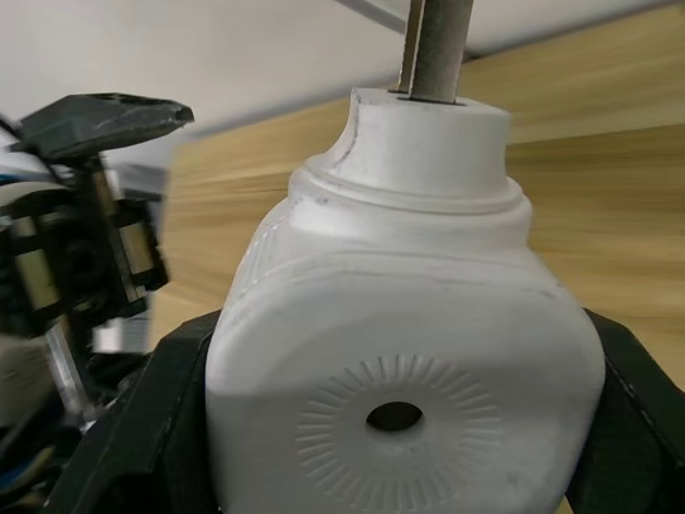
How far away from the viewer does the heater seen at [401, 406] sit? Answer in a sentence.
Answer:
The camera depth at the heater seen at [401, 406] is 0.071 metres.
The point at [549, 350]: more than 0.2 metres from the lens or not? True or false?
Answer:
false
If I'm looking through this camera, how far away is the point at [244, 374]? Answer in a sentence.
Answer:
From the lens, the point at [244, 374] is about 0.065 metres away.
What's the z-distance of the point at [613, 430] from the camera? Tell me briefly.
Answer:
The point at [613, 430] is at a depth of 0.067 metres.
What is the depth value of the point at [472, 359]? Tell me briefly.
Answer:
The camera depth at the point at [472, 359] is 0.065 metres.
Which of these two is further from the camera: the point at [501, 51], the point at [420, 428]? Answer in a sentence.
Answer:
As for the point at [501, 51] and the point at [420, 428], the farther away is the point at [501, 51].
